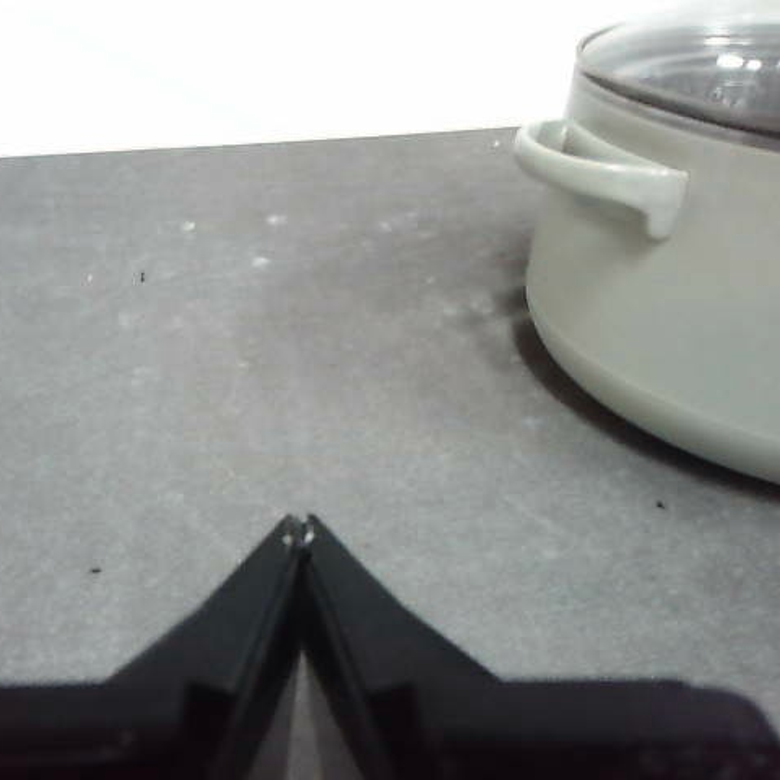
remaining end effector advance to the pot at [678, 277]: 157mm.
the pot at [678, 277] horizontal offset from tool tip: 134mm to the right.
